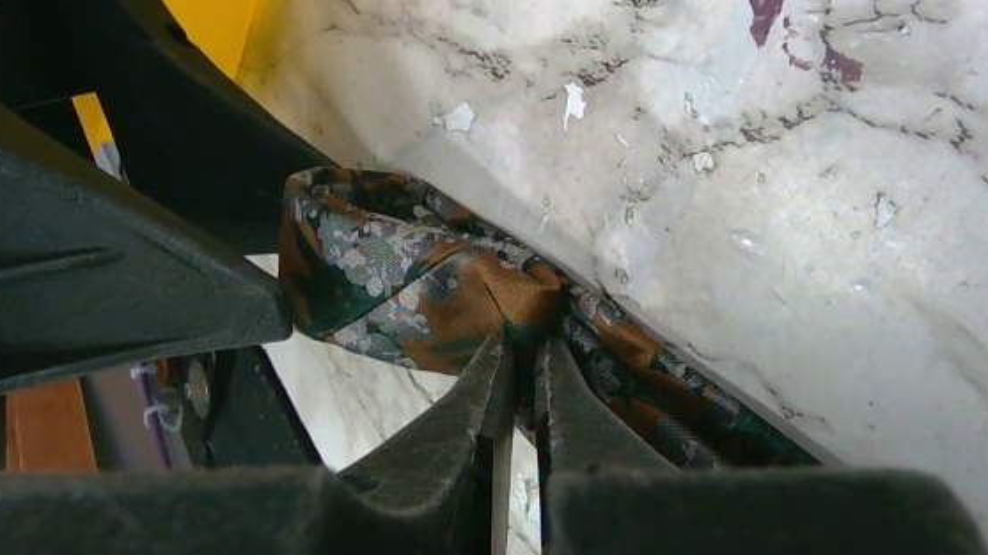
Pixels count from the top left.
1. Teleop check — nudging the hand 3 cm forward, would it still be short of the fabric at <396, 273>? (yes/no)
No.
2. is it lined up with the fabric at <396, 273> within 2 cm or not
(yes/no)
No.
